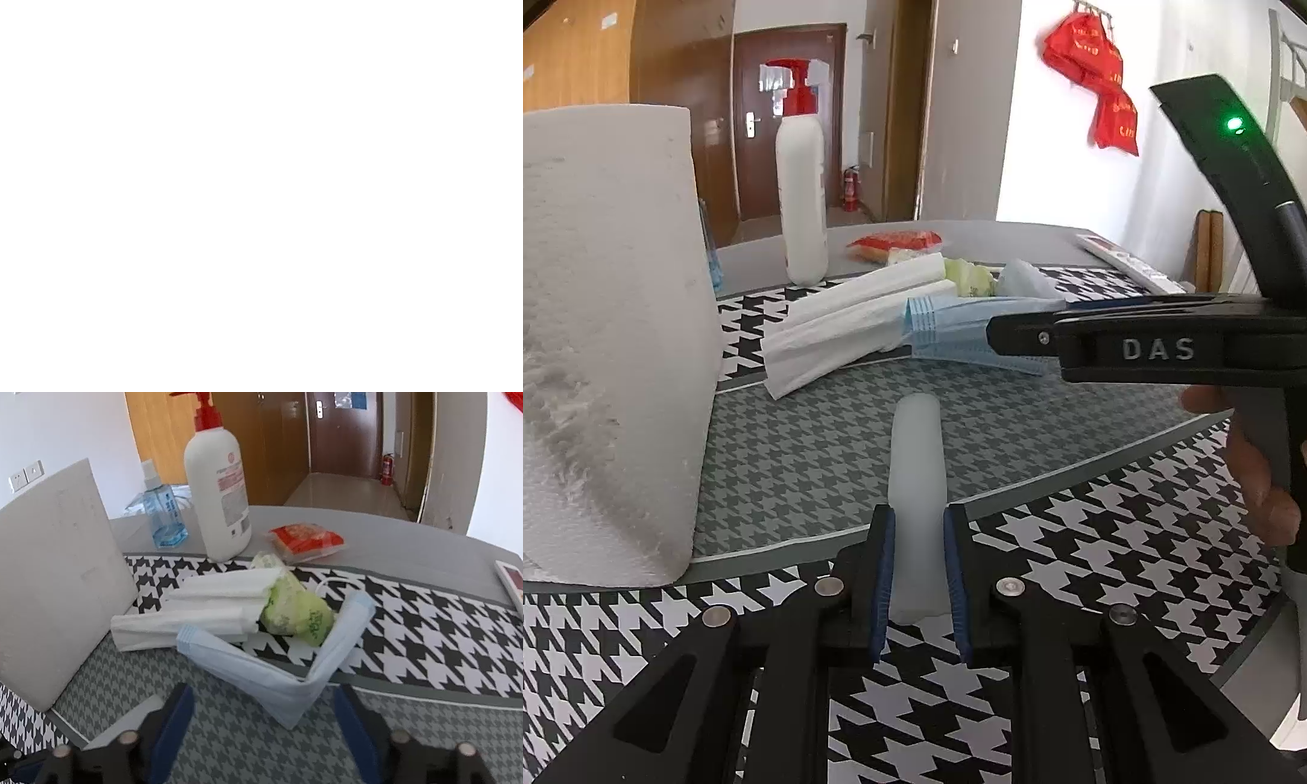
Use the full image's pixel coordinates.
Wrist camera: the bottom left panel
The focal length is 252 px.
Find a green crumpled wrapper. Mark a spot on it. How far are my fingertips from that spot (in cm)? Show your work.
Where the fingertips would meet: at (265, 691), depth ~ 12.9 cm
Green crumpled wrapper: at (295, 614), depth ~ 17.0 cm
Ahead = object depth - fingertip depth = 17.0 - 12.9 = 4.1 cm
Right of the fingertips ~ 2.1 cm
Down from the fingertips ~ -4.2 cm
Distance = sqrt(ahead**2 + right**2 + down**2) = sqrt(4.1**2 + 2.1**2 + (-4.2)**2) = 6.2 cm
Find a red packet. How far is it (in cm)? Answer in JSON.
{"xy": [306, 540], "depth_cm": 24.6}
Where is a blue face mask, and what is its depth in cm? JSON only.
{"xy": [263, 667], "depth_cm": 12.3}
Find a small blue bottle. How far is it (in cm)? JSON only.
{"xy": [165, 515], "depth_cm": 29.4}
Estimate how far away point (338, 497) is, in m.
2.373
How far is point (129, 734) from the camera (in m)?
0.073
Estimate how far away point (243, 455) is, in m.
1.323
